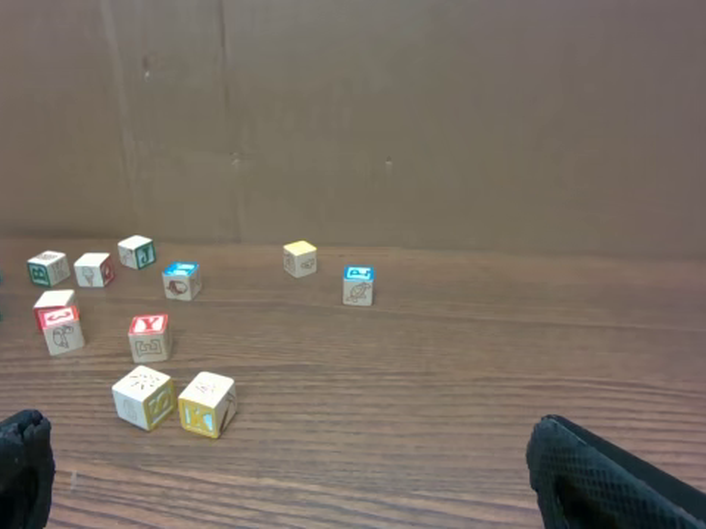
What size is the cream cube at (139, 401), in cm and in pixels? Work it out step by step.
Physical size ≈ 4.3 cm
Endpoints: (123, 418), (166, 375)
Size in the image = sqrt((166 - 123)^2 + (418 - 375)^2) = 61 px
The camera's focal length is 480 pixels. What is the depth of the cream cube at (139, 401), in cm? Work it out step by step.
Distance from the camera = focal length * physical size / size in the image = 480 * 4.3 / 61 = 33.8 cm
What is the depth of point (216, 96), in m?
0.573
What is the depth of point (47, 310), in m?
0.437
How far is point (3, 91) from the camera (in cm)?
61.4
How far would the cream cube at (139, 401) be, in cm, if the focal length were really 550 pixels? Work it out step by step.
Distance from the camera = focal length * physical size / size in the image = 550 * 4.3 / 61 = 38.8 cm
